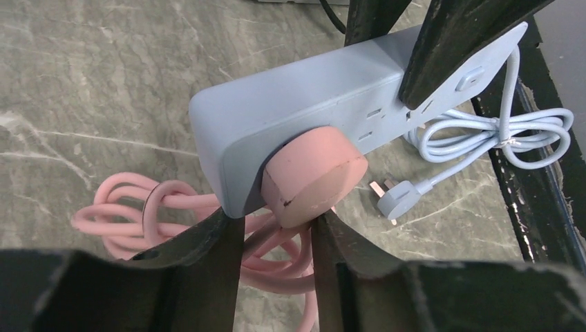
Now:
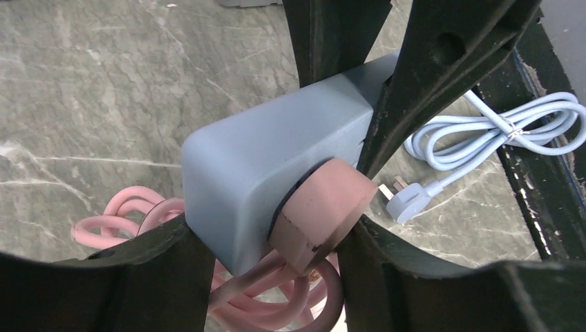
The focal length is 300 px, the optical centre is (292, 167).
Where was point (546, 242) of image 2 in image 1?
[534, 256]
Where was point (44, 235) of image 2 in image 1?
[39, 211]
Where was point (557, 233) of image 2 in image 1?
[544, 248]
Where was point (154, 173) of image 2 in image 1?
[159, 157]
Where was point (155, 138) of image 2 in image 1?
[162, 122]
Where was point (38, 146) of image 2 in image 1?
[40, 120]
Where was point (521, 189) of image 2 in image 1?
[513, 203]
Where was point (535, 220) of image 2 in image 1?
[524, 234]
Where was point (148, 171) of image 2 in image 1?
[153, 155]
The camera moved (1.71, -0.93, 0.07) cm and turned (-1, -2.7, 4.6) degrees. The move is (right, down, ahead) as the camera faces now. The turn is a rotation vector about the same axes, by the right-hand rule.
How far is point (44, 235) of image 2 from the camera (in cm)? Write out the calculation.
In image 1: (39, 211)
Lens distortion: small
Corrected for the turn = (39, 211) rotated by (1, 2.7, -4.6) degrees = (67, 223)
Disparity in x = 67 − 44 = 23 px
Pixels from centre = 67 − 292 = -225 px
Depth = (focal length × move right − pixels from centre × move ahead) / disparity = (300 × 1.71 − (-225) × 0.07) / 23 = (513 − (-15.75)) / 23 = 528.75 / 23 = 23.0 cm
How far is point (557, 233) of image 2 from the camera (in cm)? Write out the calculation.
In image 1: (544, 248)
Lens distortion: small
Corrected for the turn = (544, 248) rotated by (1, 2.7, -4.6) degrees = (574, 224)
Disparity in x = 574 − 557 = 17 px
Pixels from centre = 574 − 292 = 282 px
Depth = (focal length × move right − pixels from centre × move ahead) / disparity = (300 × 1.71 − 282 × 0.07) / 17 = (513 − 19.74) / 17 = 493.26 / 17 = 29.0 cm
